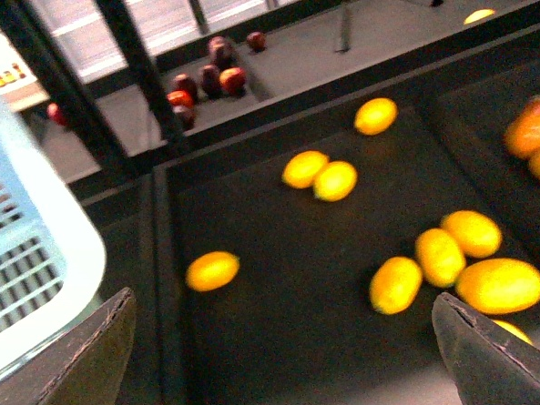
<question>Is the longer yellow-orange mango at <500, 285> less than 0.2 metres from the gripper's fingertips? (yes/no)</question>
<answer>No.</answer>
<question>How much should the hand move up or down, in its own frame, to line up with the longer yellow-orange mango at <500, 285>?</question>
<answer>Down 0.210 metres.</answer>
